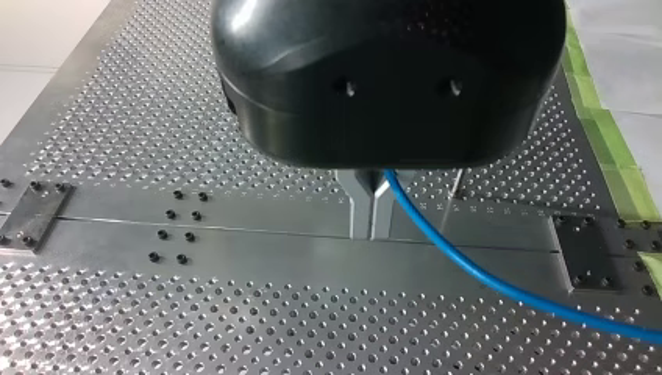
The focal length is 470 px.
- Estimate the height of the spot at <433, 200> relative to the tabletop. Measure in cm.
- 0.0 centimetres.
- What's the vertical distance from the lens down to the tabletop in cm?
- 43.7 centimetres.
